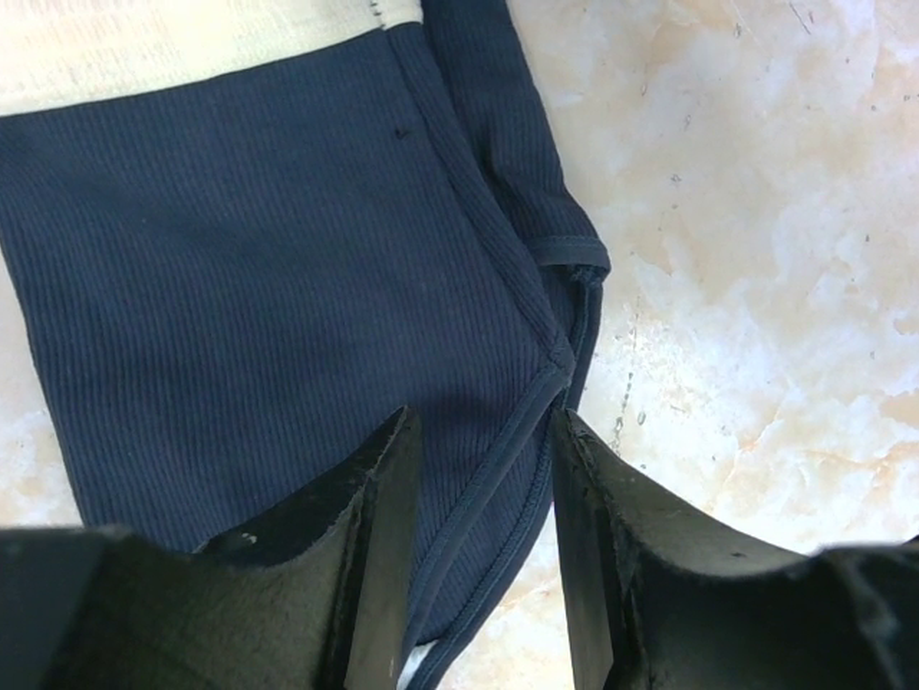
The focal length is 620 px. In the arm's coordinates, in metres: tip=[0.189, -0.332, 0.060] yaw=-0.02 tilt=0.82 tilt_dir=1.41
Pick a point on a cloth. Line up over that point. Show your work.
Cloth: pixel (306, 258)
Where the gripper would land: (465, 403)
Error right in the picture ~ -0.046 m
Error up in the picture ~ 0.042 m
Picture right, in the arm's axes = (cos(yaw), sin(yaw)) = (cos(-0.02), sin(-0.02)) = (1.000, -0.020)
Picture up, in the arm's axes = (-sin(yaw), cos(yaw)) = (0.020, 1.000)
Move = error right * picture right + error up * picture up = -0.046 * (1.000, -0.020) + 0.042 * (0.020, 1.000) = (-0.045, 0.043) m
Goal = tip + move = (0.189, -0.332) + (-0.045, 0.043) = (0.144, -0.289) m
Distance to move = sqrt((-0.045)**2 + 0.043**2) = 0.062 m
Lined up to begin with (within 0.02 m)? 0.062 >= 0.02, so no
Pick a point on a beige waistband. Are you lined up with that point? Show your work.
Beige waistband: pixel (19, 56)
Where the gripper would land: (465, 403)
Error right in the picture ~ -0.120 m
Error up in the picture ~ 0.094 m
Picture right, in the arm's axes = (cos(yaw), sin(yaw)) = (cos(-0.02), sin(-0.02)) = (1.000, -0.020)
Picture up, in the arm's axes = (-sin(yaw), cos(yaw)) = (0.020, 1.000)
Move = error right * picture right + error up * picture up = -0.120 * (1.000, -0.020) + 0.094 * (0.020, 1.000) = (-0.118, 0.096) m
Goal = tip + move = (0.189, -0.332) + (-0.118, 0.096) = (0.071, -0.236) m
Distance to move = sqrt((-0.118)**2 + 0.096**2) = 0.152 m
Lined up (within 0.02 m)? 0.152 >= 0.02, so no
